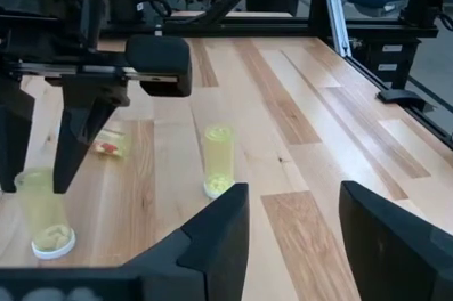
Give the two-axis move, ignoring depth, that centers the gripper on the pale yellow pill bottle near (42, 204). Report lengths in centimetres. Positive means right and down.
(-15.0, 6.5)
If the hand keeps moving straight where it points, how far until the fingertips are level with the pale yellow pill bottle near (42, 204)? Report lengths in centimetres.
10.5
